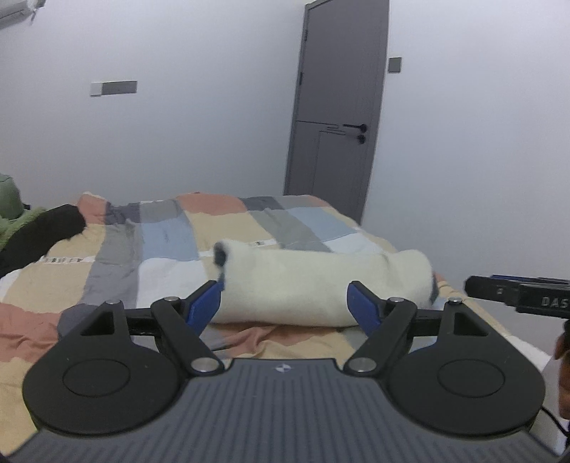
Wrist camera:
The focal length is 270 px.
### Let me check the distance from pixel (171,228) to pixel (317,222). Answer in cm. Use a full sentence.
A straight line from pixel (171,228) to pixel (317,222) would be 51.7 cm long.

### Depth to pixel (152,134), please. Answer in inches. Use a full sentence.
Looking through the camera, pixel (152,134) is about 69.4 in away.

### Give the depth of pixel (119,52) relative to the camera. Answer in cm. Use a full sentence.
Looking through the camera, pixel (119,52) is about 136.3 cm away.

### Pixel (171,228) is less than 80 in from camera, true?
yes

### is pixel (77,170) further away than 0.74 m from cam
yes

